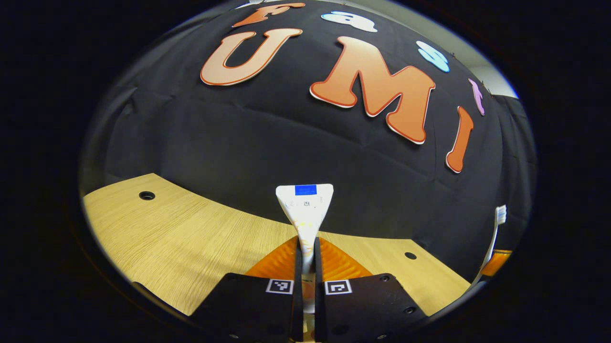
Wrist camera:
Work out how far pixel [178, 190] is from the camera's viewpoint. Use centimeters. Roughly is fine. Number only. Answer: 39
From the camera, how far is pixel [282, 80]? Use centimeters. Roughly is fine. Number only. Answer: 32
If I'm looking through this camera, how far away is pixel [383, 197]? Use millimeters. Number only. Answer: 423
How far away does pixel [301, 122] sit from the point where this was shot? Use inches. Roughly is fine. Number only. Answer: 14
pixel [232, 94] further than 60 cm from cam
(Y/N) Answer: N
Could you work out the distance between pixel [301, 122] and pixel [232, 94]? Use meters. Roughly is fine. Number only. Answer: 0.22
